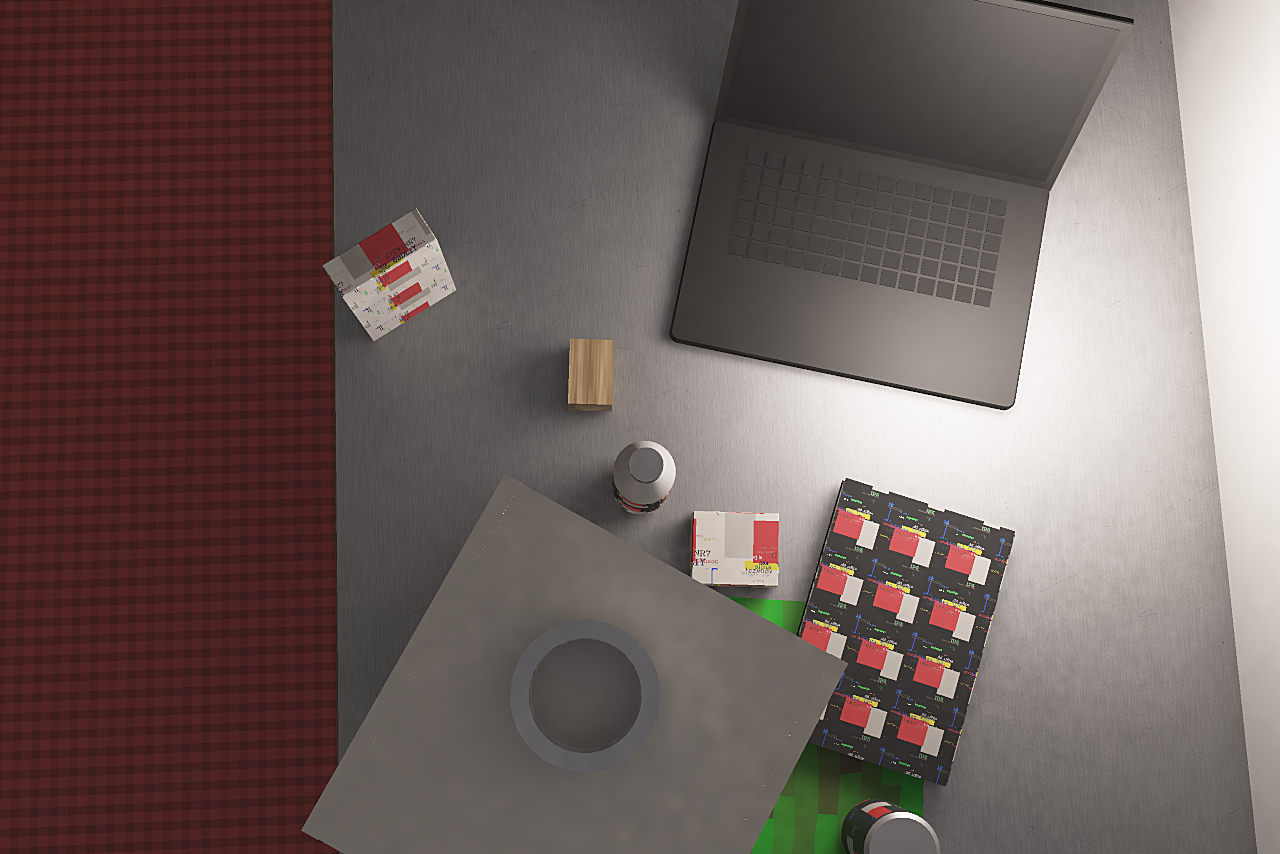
> farther from camera: the laptop at pixel column 888, row 185 or the bottle at pixel column 643, row 477?
the laptop
> Can you tell how far the block at pixel column 590, row 375 is from the camera? Use feet.
approx. 4 ft
> Find the distance between the spot at column 386, row 703 and the camera. Use feet.
approx. 3 ft
